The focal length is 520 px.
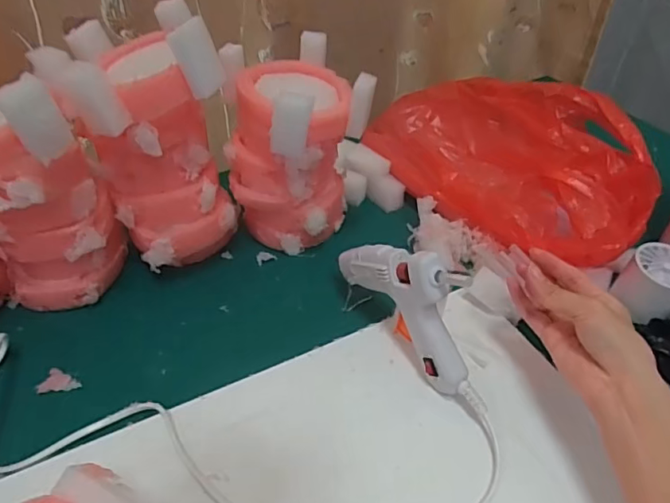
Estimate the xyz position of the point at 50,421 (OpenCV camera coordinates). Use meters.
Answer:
(-0.216, 0.129, 0.397)

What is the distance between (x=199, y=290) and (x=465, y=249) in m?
0.261

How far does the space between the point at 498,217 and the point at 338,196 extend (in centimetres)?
16.2

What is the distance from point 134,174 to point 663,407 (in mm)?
414

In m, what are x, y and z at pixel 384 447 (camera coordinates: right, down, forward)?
(0.036, 0.141, 0.375)

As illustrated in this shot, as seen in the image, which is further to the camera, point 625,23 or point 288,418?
point 625,23

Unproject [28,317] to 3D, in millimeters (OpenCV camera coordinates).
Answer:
(-273, 59, 464)

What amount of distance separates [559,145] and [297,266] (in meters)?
0.275

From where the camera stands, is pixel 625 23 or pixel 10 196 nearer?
pixel 10 196

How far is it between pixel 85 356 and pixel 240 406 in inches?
5.77

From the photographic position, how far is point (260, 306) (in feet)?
1.576

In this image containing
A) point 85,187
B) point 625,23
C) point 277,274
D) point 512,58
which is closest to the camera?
point 85,187

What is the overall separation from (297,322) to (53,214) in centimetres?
21.9

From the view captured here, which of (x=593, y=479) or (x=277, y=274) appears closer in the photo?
(x=593, y=479)

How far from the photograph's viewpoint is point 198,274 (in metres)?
0.506

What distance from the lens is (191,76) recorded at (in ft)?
1.285

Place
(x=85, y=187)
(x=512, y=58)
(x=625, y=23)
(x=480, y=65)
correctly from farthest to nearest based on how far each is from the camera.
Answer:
1. (x=625, y=23)
2. (x=512, y=58)
3. (x=480, y=65)
4. (x=85, y=187)

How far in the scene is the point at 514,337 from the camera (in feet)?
1.455

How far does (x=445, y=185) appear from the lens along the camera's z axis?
54.6 centimetres

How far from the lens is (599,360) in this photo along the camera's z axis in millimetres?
327

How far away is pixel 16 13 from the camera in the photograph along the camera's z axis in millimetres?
540

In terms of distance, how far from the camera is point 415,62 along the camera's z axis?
81.0cm

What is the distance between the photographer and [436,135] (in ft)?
1.947
